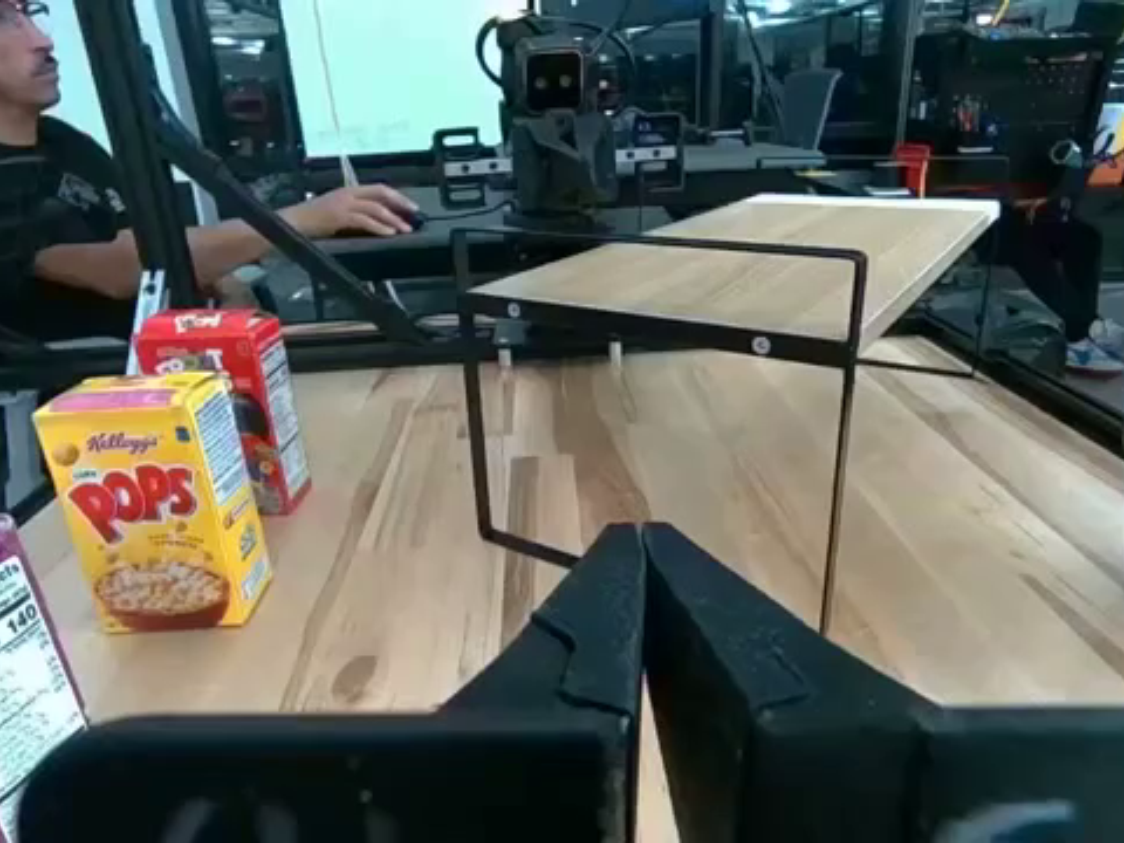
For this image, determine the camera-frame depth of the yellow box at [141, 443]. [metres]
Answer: Depth: 0.342 m.
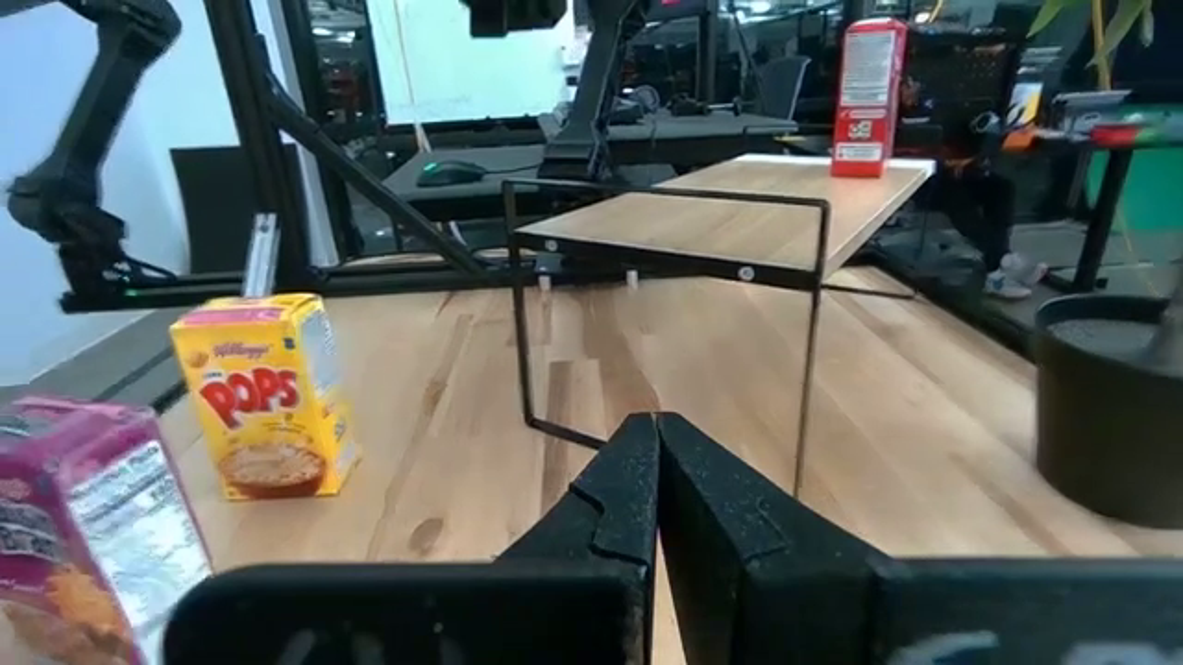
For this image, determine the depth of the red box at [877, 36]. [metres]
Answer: Depth: 0.475 m.
